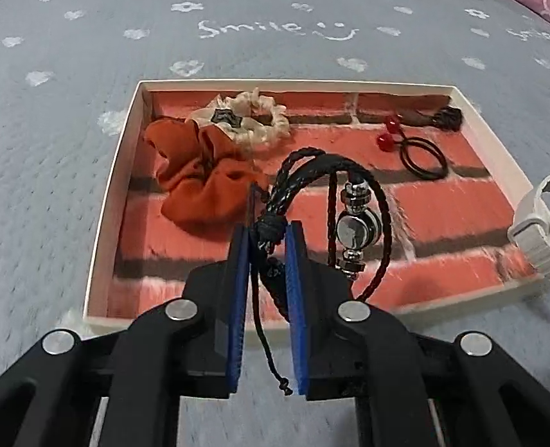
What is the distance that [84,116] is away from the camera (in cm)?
35.4

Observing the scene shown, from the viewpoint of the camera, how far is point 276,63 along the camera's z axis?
0.445 m

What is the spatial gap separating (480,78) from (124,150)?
0.461m

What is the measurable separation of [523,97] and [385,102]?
0.240 m

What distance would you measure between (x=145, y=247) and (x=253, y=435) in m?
0.142

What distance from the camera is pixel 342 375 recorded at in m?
0.068

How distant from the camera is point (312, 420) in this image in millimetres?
202

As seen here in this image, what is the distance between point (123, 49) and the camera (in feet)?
1.487

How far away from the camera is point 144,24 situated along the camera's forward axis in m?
0.507

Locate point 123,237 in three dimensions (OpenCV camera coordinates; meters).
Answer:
(-0.105, 0.013, 0.265)

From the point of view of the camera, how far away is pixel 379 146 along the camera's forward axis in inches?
13.76

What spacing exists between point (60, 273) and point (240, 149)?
162mm

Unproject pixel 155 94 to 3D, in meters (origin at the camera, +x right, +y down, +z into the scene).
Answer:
(-0.112, -0.118, 0.345)

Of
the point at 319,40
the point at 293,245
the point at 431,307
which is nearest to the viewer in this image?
the point at 293,245

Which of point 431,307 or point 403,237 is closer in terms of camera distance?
point 431,307

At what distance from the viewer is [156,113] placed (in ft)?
1.169

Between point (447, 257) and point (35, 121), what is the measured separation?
1.297 feet

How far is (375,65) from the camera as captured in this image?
466mm

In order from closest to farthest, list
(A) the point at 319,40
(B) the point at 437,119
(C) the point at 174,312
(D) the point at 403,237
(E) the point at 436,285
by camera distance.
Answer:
(C) the point at 174,312 → (E) the point at 436,285 → (D) the point at 403,237 → (B) the point at 437,119 → (A) the point at 319,40

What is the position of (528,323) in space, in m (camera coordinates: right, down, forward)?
(0.182, 0.083, 0.242)

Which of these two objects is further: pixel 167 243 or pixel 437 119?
pixel 437 119

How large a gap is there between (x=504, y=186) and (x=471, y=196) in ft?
0.125

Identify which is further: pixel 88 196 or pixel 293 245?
pixel 88 196
